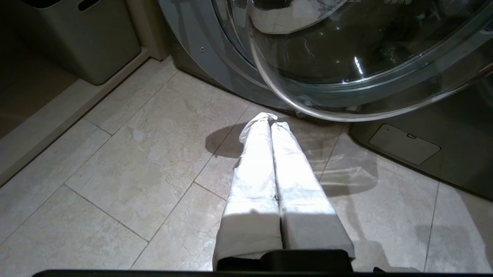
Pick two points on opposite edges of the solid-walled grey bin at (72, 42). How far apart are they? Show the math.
True size ~ 40.9 cm
Edge pixels: (26, 42), (138, 42)
Size in the image = 138 - 26 = 112 px
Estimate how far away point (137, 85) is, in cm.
99.8
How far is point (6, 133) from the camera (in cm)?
82.2
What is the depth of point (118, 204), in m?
0.75
